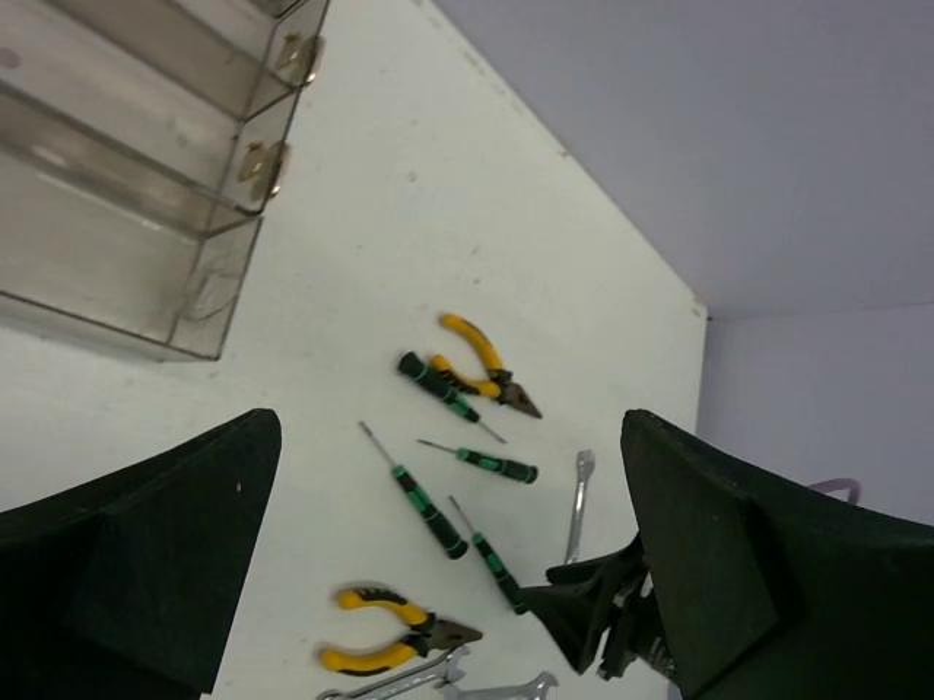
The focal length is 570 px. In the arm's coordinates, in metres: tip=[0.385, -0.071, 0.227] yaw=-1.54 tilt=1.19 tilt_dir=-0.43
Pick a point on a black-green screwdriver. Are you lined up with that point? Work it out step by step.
Black-green screwdriver: at (514, 470)
Going straight down, the gripper lands at: (140, 418)
Gap right in the image ≈ 0.308 m
Gap up in the image ≈ -0.049 m
Image right, in the arm's axes = (cos(yaw), sin(yaw)) = (cos(-1.54), sin(-1.54)) = (0.031, -1.000)
Image up, in the arm's axes = (-sin(yaw), cos(yaw)) = (1.000, 0.031)
Move = gap right × image right + gap up × image up = 0.308 × (0.031, -1.000) + (-0.049) × (1.000, 0.031) = (-0.039, -0.310) m
New position = tip + move = (0.385, -0.071) + (-0.039, -0.310) = (0.346, -0.381) m
Length of the move = √((-0.039)² + (-0.310)²) = 0.312 m
Lined up (within 0.02 m)? 0.312 ≥ 0.02, so no
